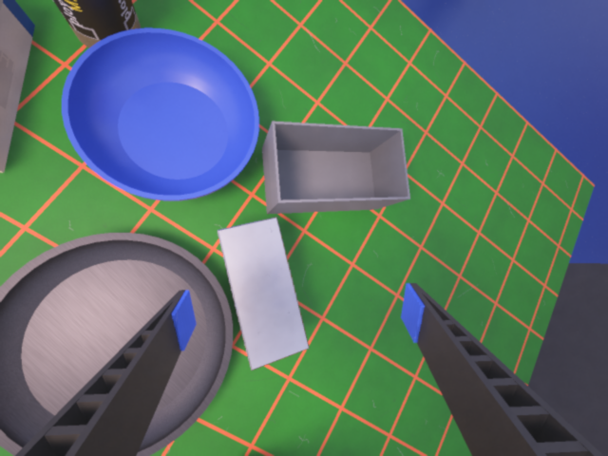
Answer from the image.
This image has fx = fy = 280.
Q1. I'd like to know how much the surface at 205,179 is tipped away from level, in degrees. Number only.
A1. 38

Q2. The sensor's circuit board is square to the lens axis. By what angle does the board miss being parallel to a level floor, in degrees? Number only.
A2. 18

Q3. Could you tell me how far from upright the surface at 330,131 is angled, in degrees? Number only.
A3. 1

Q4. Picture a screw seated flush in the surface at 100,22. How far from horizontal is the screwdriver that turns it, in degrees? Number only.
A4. 0

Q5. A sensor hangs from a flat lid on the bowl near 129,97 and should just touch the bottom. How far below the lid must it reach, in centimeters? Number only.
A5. 2.7

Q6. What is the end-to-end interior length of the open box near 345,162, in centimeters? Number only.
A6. 10.1

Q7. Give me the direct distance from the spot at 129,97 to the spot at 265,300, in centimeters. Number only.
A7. 17.7

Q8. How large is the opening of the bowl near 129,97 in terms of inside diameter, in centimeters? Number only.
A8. 11.2

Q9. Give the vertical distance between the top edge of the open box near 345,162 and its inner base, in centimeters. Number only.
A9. 4.7

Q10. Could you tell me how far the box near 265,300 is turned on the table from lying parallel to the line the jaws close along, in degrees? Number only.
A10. 77

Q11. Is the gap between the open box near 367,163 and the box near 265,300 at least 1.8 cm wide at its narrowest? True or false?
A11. False

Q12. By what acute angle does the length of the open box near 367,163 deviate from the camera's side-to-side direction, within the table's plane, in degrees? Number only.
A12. 5

